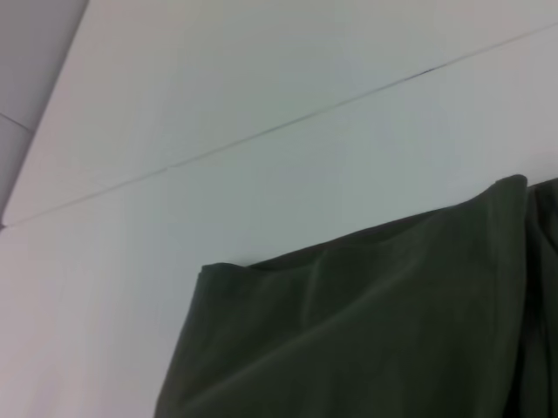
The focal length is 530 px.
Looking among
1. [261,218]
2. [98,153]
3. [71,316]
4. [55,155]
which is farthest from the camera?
[55,155]

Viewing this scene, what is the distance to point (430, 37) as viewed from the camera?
0.376 meters

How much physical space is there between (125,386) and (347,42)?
33.9 centimetres

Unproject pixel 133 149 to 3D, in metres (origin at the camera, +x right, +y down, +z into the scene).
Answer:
(-0.179, -0.074, 0.631)

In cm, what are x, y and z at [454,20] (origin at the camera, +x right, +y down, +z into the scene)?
(11.8, -13.2, 36.7)

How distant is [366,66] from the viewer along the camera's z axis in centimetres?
41.0

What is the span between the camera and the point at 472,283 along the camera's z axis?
0.835 feet

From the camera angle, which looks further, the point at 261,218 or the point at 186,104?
the point at 186,104

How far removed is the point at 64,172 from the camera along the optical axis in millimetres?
748

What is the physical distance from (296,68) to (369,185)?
0.168 meters

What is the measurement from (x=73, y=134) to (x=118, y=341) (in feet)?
1.385

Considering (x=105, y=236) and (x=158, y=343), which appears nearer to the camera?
(x=158, y=343)

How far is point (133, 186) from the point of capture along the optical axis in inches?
23.19

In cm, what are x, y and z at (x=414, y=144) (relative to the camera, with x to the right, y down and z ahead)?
(8.5, -4.4, 34.4)

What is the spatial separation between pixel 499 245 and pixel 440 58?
0.162 metres

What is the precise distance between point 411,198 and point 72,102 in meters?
0.694

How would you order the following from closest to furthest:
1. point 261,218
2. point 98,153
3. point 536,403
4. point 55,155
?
1. point 536,403
2. point 261,218
3. point 98,153
4. point 55,155

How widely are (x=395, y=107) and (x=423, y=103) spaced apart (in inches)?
0.85

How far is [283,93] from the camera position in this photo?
47.0 centimetres

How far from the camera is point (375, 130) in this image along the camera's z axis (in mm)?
373

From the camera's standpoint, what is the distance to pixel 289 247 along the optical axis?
0.380 meters

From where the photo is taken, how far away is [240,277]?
1.258 ft
